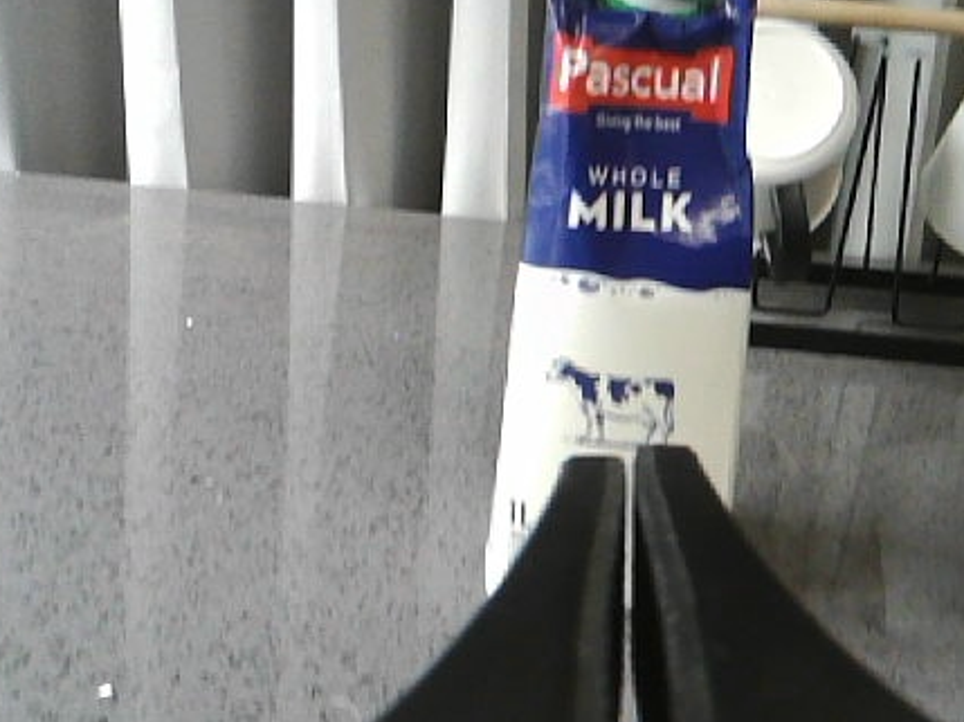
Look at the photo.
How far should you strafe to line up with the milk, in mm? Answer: left: 5 mm
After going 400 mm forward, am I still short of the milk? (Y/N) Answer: N
